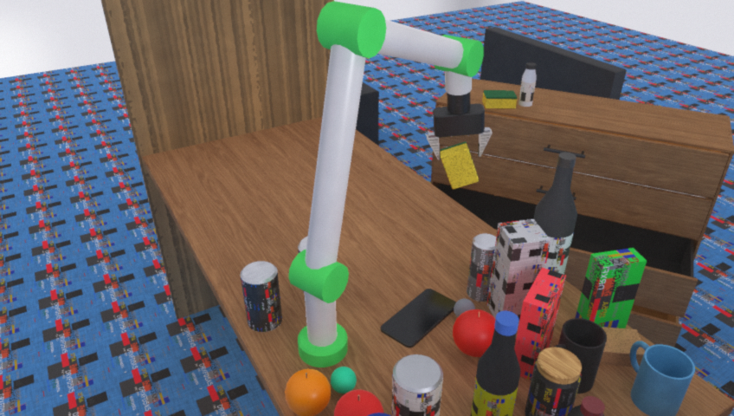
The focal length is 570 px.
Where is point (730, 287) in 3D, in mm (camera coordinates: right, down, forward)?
(1381, 301, 2166)

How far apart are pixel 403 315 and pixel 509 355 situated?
1.107 feet

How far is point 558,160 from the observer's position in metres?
1.016

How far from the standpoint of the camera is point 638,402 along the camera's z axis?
35.89 inches

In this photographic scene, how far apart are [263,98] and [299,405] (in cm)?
116.0

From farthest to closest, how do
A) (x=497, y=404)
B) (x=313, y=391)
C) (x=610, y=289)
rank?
(x=610, y=289) → (x=313, y=391) → (x=497, y=404)

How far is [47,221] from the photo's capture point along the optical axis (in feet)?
8.444

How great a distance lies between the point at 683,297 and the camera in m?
1.567

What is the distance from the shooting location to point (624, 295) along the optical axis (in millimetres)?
1016

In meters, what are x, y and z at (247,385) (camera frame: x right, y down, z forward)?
(-0.373, 0.550, 1.771)

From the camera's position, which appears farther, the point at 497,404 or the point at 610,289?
the point at 610,289

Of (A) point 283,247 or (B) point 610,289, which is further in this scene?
(A) point 283,247

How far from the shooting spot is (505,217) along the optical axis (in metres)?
2.007

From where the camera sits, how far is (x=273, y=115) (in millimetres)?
1851

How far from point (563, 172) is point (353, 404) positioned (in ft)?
1.772

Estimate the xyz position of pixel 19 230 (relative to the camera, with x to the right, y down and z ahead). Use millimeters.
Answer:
(-1531, 101, 2509)

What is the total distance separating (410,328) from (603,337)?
33.2cm

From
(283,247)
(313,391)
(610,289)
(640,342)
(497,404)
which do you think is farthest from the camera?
(283,247)

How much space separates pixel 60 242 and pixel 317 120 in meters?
1.328

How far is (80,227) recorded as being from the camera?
2531 millimetres

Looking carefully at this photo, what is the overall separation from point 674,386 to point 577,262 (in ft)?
2.694

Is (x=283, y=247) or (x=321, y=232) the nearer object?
(x=321, y=232)

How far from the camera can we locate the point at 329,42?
31.44 inches
